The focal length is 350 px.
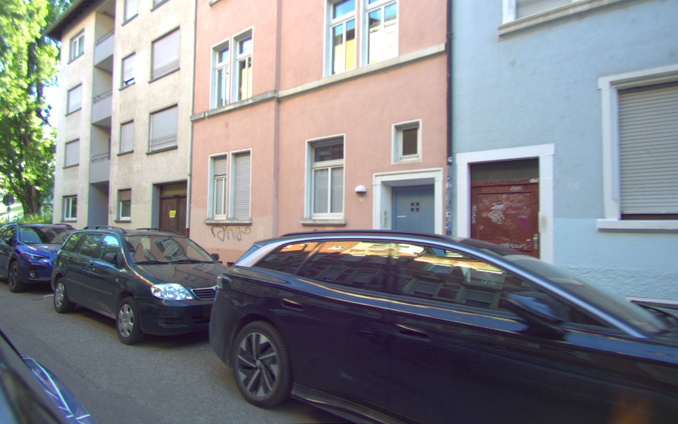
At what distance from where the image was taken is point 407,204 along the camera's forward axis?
750 cm

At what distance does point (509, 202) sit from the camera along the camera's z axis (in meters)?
6.16

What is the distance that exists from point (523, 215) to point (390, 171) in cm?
257

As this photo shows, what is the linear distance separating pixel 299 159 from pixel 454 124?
384 cm

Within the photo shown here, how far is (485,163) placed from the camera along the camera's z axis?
6389 mm

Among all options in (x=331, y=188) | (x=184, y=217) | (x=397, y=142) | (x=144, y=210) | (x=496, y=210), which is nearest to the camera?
(x=496, y=210)

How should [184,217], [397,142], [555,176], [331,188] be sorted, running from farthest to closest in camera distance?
[184,217] > [331,188] > [397,142] > [555,176]

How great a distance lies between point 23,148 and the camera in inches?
1125

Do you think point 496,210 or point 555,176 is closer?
point 555,176

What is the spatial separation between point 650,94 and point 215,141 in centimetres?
989

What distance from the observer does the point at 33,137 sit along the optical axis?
23932 millimetres

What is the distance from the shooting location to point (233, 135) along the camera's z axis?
10.2 meters

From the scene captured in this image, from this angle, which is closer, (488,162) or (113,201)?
(488,162)

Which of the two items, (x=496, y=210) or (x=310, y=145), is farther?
(x=310, y=145)

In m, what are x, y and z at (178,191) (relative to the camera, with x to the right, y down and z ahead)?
(-5.62, -0.69, 12.73)

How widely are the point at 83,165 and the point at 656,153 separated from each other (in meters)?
20.8

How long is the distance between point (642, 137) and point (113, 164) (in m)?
17.3

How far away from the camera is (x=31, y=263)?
7611 mm

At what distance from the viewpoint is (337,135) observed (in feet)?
26.9

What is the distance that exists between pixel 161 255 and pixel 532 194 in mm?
6568

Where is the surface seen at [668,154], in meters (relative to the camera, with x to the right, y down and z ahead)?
(4.70, -0.77, 4.95)

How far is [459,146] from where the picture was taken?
256 inches

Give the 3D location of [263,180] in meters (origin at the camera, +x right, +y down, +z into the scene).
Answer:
(-1.88, -0.78, 9.36)
